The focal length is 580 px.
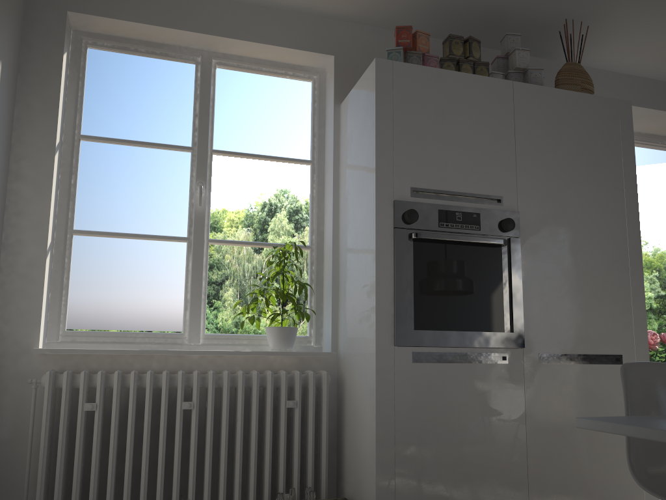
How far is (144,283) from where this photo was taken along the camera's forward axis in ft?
9.07

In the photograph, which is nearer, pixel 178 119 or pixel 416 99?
pixel 416 99

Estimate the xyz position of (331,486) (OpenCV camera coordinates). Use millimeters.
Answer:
(-8, 1003, 2703)

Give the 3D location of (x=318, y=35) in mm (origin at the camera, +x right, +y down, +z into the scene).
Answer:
(-76, -1236, 3007)

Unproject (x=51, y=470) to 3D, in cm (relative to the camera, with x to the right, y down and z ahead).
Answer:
(-116, 81, 237)

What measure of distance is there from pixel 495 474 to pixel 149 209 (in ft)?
6.54

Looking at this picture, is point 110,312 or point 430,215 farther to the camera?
point 110,312

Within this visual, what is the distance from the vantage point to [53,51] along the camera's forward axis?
261 centimetres

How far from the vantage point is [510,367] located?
8.16 feet

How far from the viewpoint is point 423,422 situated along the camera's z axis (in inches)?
92.0

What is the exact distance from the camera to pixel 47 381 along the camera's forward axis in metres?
2.28

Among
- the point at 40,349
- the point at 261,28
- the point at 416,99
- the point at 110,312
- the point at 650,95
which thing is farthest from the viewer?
the point at 650,95

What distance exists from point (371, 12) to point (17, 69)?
5.61 feet

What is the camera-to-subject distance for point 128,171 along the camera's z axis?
2.81 metres

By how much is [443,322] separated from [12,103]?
6.79 feet

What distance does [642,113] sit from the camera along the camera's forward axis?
368cm

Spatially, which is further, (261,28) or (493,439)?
(261,28)

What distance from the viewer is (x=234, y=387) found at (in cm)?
255

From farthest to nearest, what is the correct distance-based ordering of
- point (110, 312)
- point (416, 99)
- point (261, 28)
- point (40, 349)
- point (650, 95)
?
point (650, 95) > point (261, 28) > point (110, 312) > point (416, 99) > point (40, 349)

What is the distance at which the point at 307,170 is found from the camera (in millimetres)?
12752

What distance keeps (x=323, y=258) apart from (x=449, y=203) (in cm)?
78

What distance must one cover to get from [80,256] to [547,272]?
216 cm

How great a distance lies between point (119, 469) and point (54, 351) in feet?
1.88
